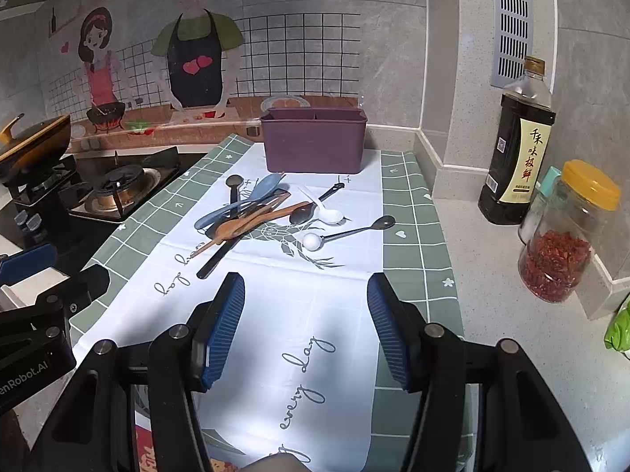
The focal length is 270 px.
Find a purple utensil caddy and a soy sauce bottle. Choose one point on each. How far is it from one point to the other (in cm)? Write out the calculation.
Purple utensil caddy: at (315, 141), depth ≈ 47.6 cm
Soy sauce bottle: at (526, 113), depth ≈ 26.7 cm
Difference in the image plane ≈ 28.8 cm
Depth difference = 47.6 − 26.7 = 20.9 cm
Distance = √(difference in the image plane² + depth difference²) = √(28.8² + 20.9²) = 35.6 cm
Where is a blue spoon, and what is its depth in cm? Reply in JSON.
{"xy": [263, 188], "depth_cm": 42.9}
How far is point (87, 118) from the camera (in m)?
0.702
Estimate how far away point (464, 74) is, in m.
0.328
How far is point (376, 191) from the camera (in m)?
0.453
